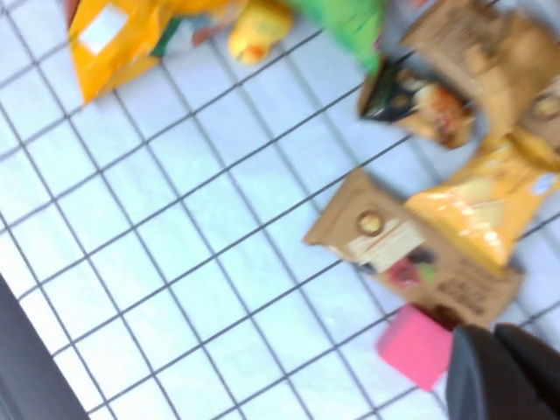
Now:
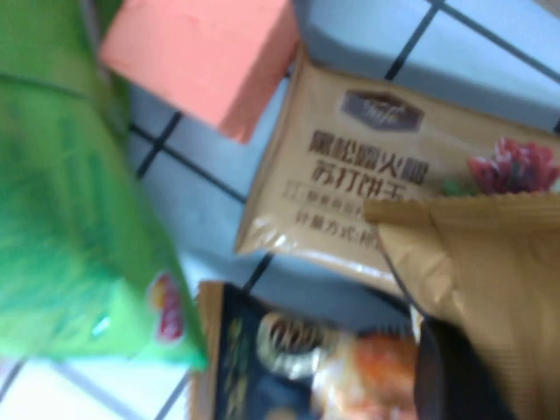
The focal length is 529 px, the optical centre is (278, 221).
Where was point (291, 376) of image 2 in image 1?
[411, 88]
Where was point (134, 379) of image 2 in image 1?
[325, 87]
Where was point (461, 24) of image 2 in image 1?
out of view
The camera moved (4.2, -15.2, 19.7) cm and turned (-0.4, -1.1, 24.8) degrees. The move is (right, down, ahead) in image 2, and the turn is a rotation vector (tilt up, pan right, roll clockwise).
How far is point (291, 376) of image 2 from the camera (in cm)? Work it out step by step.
Same point in image 1: (411, 88)
Lens distortion: small
Corrected for the turn = (411, 88) rotated by (0.4, 1.1, -24.8) degrees = (352, 38)
Shift in y = 38 - 376 = -338 px
Pixels from centre = 38 - 221 = -183 px
Depth = (focal length × move down - pixels from centre × move ahead) / shift = (529 × (-15.2) - (-183) × 19.7) / (-338) = (-8040.8 - (-3605.1)) / (-338) = -4435.7 / (-338) = 13.1 cm
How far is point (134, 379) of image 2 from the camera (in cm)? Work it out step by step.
Same point in image 1: (325, 87)
Lens distortion: small
Corrected for the turn = (325, 87) rotated by (0.4, 1.1, -24.8) degrees = (273, 74)
Shift in y = 74 - 379 = -305 px
Pixels from centre = 74 - 221 = -147 px
Depth = (focal length × move down - pixels from centre × move ahead) / shift = (529 × (-15.2) - (-147) × 19.7) / (-305) = (-8040.8 - (-2895.9)) / (-305) = -5144.9 / (-305) = 16.9 cm
